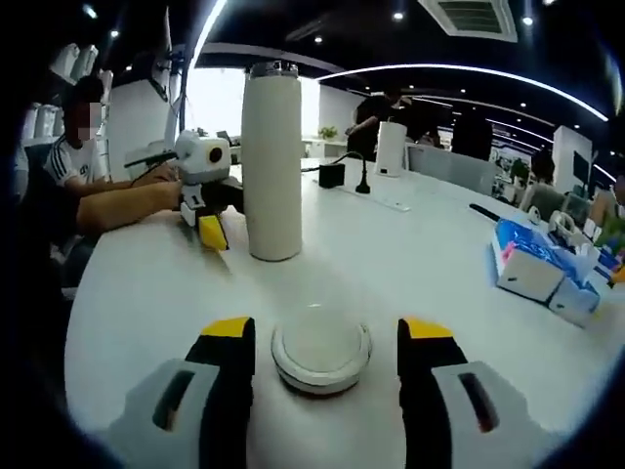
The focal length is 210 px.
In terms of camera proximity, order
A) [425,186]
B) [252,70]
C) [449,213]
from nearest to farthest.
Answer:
[252,70], [449,213], [425,186]

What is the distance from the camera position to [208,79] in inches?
114.16

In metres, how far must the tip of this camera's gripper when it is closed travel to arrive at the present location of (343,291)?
0.06

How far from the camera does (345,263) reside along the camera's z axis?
23.0cm

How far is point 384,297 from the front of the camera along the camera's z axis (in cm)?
18.0

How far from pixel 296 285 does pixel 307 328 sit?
3.26 inches

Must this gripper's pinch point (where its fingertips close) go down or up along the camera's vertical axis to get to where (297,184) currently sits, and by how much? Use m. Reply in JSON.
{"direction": "up", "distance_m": 0.100}

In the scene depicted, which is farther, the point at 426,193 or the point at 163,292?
the point at 426,193

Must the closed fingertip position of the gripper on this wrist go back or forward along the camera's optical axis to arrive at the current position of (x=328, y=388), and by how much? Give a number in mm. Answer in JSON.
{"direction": "back", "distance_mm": 44}

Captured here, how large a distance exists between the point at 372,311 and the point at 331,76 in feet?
18.68

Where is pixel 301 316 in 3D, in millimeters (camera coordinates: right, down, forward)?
(-14, 54, 118)

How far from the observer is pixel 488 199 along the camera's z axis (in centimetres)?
64.2

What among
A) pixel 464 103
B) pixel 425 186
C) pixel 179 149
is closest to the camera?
pixel 179 149

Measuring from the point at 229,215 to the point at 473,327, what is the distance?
1.234ft

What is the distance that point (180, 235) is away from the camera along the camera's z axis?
0.26m

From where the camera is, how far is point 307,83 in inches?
168.84

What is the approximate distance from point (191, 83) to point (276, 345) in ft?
15.50

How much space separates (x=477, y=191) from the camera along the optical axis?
0.89 m

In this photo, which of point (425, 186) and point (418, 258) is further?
point (425, 186)

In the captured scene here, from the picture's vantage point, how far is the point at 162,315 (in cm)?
12.9

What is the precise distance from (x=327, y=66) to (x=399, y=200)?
4935mm

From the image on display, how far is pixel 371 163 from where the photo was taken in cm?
106.3

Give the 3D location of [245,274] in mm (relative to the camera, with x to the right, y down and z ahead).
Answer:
(-81, 48, 199)

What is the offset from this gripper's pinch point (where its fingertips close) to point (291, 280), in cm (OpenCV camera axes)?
(-4.3, -0.3, 6.9)

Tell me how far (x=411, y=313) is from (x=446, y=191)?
620 millimetres

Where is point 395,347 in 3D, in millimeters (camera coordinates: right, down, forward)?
(53, 90, 130)

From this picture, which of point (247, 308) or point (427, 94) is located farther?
point (427, 94)
